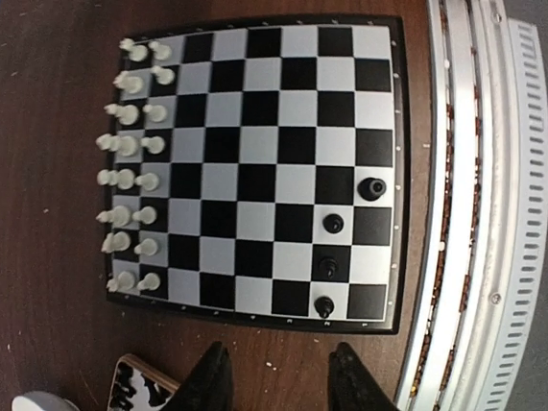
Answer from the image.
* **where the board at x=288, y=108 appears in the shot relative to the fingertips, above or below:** above
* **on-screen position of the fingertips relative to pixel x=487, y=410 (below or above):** above
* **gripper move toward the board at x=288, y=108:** right 0.7 cm, then up 4.1 cm, then forward 20.5 cm
